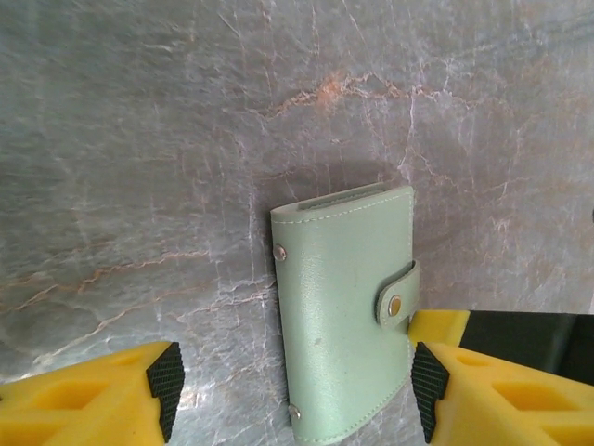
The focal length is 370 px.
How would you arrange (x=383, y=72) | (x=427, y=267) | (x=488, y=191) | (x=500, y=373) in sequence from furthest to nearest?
(x=488, y=191) → (x=427, y=267) → (x=383, y=72) → (x=500, y=373)

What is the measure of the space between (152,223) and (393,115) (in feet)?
0.433

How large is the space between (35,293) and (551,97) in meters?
0.400

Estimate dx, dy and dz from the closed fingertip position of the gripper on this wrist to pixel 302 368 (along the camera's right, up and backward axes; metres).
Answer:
(0.003, -0.025, -0.057)

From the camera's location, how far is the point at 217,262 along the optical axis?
0.134m

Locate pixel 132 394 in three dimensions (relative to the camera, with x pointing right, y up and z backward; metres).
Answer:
(-0.030, -0.032, -0.067)

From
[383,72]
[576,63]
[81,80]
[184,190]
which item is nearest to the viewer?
[81,80]

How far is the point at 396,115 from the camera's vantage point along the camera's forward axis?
0.619 feet

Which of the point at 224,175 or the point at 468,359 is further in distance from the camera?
the point at 224,175

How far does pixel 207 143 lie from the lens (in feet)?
0.413

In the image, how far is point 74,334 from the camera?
10.7 centimetres

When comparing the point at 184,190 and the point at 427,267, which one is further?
the point at 427,267

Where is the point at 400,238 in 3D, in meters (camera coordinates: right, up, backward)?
(0.051, -0.007, -0.173)

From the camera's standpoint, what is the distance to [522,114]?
288 mm

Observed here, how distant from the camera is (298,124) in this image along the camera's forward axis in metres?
0.149

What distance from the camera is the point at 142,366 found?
7.5cm

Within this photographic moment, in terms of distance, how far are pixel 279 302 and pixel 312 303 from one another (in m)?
0.015

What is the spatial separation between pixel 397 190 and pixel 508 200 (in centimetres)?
17.7

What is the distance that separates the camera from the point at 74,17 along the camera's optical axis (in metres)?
0.098

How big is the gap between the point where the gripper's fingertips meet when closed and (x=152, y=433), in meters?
0.036

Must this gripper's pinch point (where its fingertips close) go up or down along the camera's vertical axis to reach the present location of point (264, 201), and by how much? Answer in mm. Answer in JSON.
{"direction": "up", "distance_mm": 44}

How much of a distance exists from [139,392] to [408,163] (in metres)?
0.173

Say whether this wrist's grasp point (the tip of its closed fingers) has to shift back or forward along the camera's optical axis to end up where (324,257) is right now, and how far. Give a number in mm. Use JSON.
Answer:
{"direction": "forward", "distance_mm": 47}

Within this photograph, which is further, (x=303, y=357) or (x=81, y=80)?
(x=303, y=357)

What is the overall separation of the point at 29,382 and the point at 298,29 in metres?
0.141

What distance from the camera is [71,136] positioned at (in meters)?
0.101

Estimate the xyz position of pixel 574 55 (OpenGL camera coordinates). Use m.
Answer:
(0.272, 0.162, -0.348)
